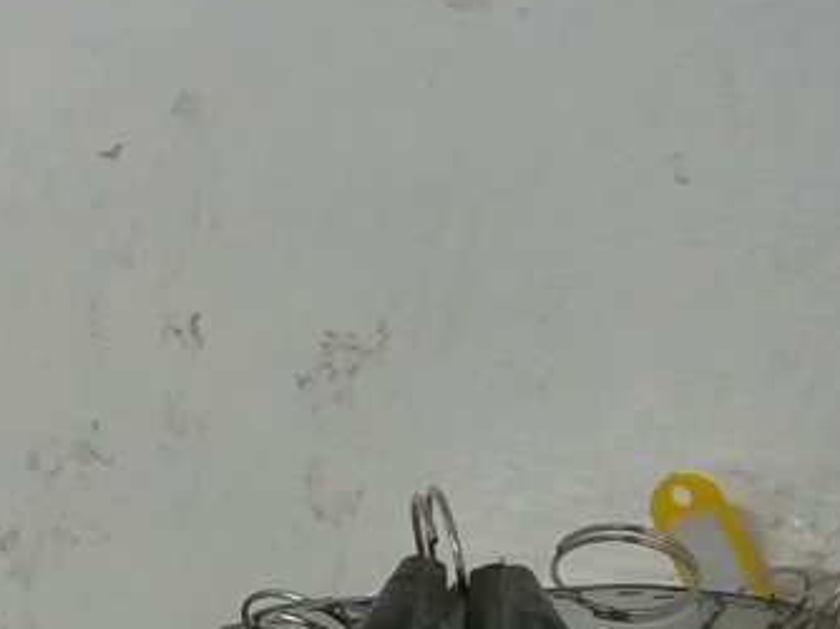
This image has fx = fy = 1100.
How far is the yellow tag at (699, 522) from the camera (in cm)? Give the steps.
True size: about 4.2 cm
Edges: (664, 479), (758, 594)
Apparent size = sqrt((758 - 664)^2 + (594 - 479)^2) = 149 px
Distance = focal length * true size / apparent size = 1100 * 4.2 / 149 = 31.0 cm
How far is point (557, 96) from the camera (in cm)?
36.9
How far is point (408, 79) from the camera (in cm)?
39.5
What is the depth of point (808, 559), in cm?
30.2
